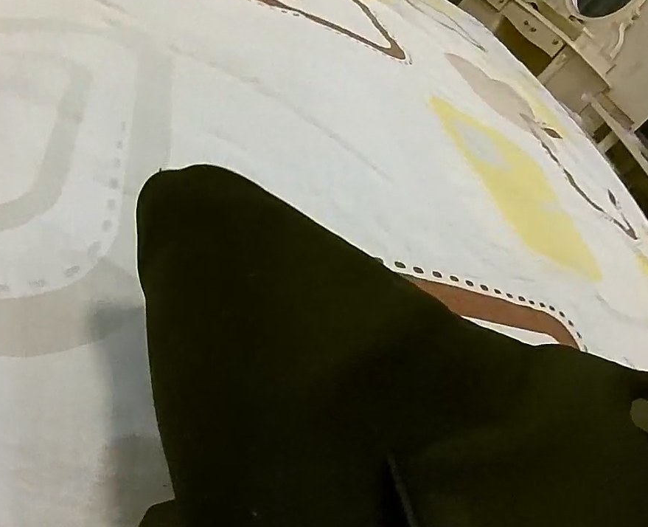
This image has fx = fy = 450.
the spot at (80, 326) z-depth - 4.9 inches
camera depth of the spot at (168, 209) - 4.8 inches
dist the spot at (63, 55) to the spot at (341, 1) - 18.5 inches
